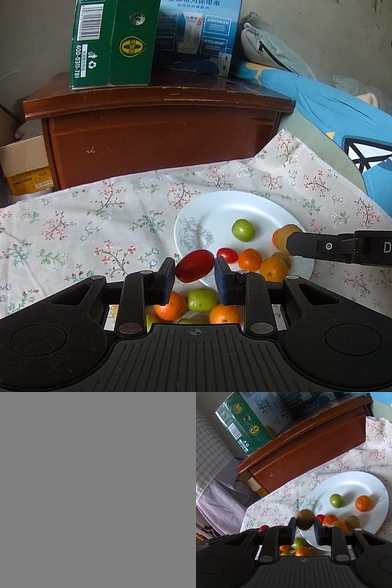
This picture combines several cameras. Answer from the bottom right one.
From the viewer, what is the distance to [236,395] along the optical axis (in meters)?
0.26

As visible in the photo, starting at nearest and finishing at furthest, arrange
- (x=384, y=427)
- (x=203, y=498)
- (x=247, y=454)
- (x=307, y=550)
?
(x=307, y=550), (x=384, y=427), (x=247, y=454), (x=203, y=498)

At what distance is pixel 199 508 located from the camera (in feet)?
1.99

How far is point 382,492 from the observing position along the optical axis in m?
0.21

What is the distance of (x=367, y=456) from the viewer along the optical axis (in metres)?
0.31

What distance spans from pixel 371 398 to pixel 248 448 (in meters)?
0.40

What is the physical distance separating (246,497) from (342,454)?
1.686 ft

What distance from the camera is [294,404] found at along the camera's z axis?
1.642 ft

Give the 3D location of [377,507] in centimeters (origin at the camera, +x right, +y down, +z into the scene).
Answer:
(15.2, 3.3, 20.0)

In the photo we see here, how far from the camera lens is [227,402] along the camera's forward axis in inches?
10.80

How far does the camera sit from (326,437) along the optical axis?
348 millimetres

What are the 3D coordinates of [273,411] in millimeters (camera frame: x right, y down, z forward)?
(-81, -291, 410)

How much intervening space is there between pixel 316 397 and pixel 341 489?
0.41 metres

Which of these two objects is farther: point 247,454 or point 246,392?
point 247,454

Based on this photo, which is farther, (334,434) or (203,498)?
(203,498)

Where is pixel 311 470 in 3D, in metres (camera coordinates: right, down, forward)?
(0.058, -0.063, 0.418)

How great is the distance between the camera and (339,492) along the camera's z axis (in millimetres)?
294

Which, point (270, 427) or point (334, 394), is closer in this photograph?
point (270, 427)

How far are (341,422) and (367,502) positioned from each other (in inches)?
9.47

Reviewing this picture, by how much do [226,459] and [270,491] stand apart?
0.36m

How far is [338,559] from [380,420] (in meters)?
0.34

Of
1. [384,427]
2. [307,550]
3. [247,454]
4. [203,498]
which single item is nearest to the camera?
[307,550]

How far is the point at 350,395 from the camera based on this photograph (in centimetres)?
32.0
